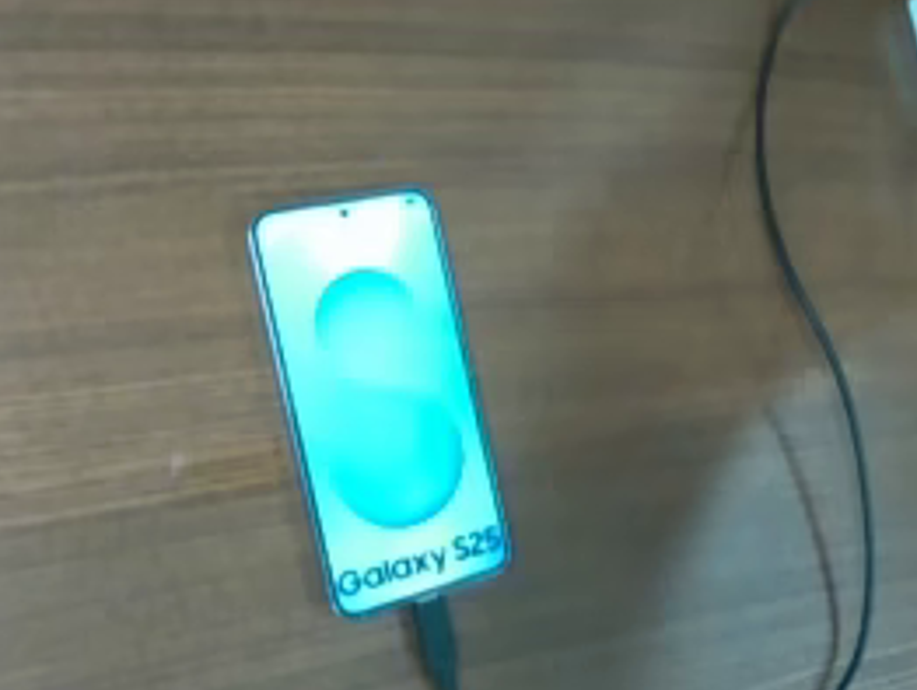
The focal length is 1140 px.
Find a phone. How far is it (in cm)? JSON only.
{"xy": [348, 253], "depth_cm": 41.3}
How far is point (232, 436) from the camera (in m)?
0.396
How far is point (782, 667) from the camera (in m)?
0.498
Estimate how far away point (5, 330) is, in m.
0.366
